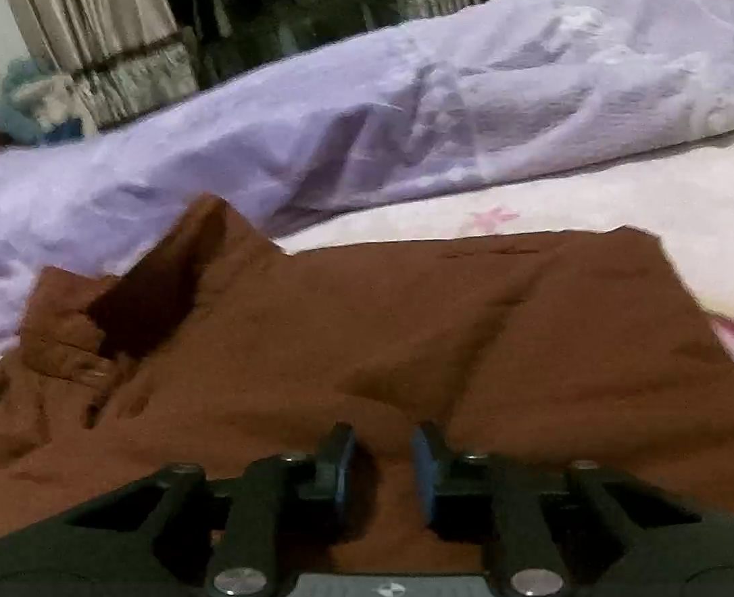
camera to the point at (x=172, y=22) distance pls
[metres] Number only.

1.868

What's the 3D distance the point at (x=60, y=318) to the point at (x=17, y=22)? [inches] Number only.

105.4

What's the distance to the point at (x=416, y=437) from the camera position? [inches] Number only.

4.9

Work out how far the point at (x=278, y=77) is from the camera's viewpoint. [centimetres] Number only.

51.3

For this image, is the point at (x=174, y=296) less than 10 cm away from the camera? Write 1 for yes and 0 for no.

0

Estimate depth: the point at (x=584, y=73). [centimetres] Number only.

31.7

